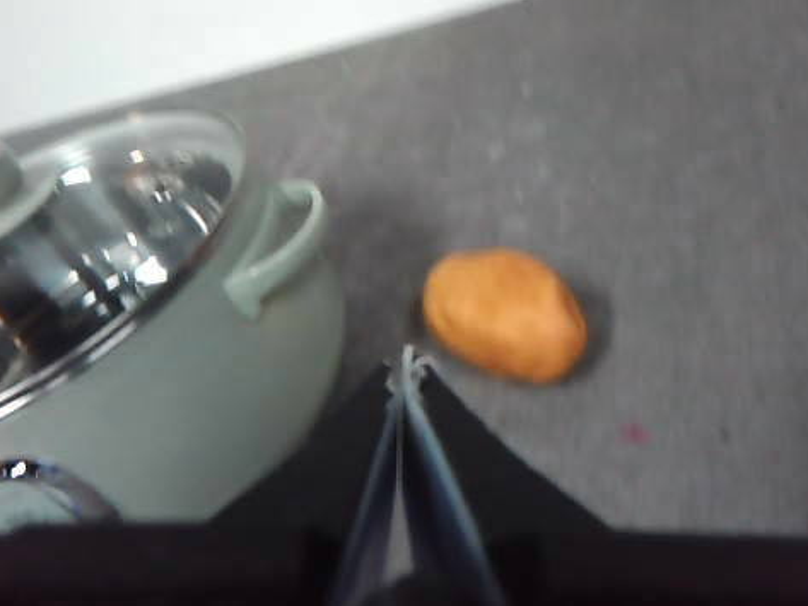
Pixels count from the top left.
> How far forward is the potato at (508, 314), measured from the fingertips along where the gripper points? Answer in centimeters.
Approximately 20.4 cm
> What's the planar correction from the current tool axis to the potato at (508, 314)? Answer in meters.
Right 0.046 m and down 0.094 m
